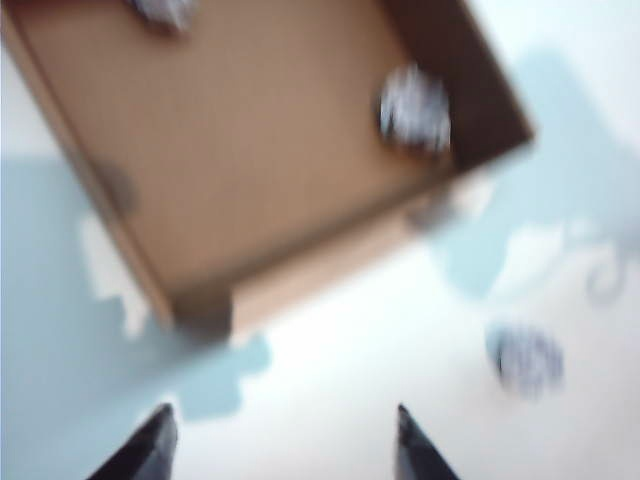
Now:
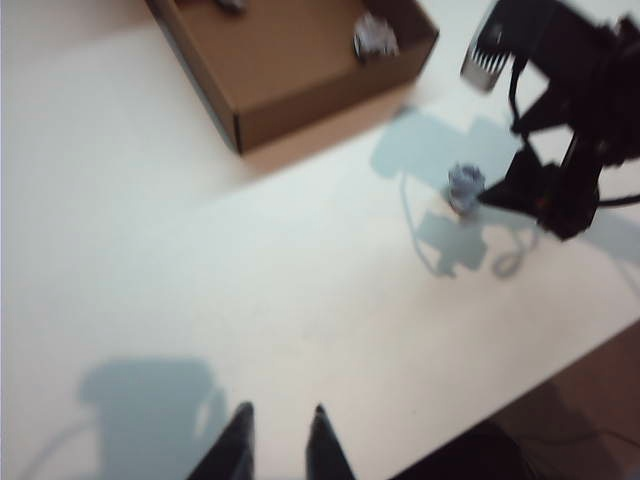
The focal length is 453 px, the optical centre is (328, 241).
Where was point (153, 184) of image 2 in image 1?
out of view
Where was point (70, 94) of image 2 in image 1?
out of view
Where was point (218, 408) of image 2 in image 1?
out of view
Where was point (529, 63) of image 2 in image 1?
moved
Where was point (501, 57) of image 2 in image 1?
moved
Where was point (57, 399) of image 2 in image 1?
out of view
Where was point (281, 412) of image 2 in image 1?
out of view
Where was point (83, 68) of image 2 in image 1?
out of view
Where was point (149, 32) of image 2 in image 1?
out of view
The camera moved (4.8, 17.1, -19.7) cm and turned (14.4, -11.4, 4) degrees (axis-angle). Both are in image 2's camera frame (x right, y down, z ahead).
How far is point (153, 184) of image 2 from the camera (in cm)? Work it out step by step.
Same point in image 1: out of view, so can't triangulate
Estimated depth ≈ 39.6 cm
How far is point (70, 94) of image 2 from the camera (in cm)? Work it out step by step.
Same point in image 1: out of view, so can't triangulate
Estimated depth ≈ 41.3 cm
